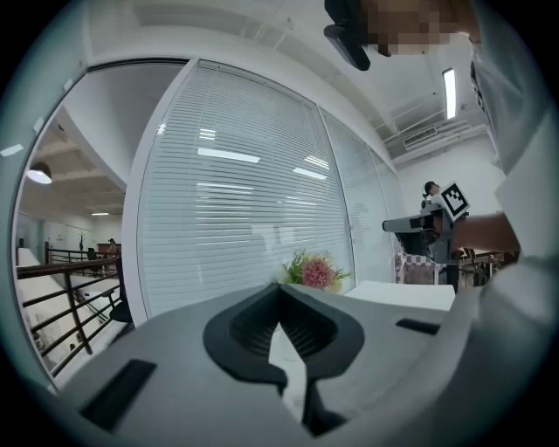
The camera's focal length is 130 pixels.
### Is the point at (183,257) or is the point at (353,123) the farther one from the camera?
The point at (353,123)

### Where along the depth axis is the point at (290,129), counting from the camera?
Approx. 0.732 meters

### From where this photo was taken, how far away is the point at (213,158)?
Approx. 0.462 meters

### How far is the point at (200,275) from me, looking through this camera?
Approx. 0.378 meters

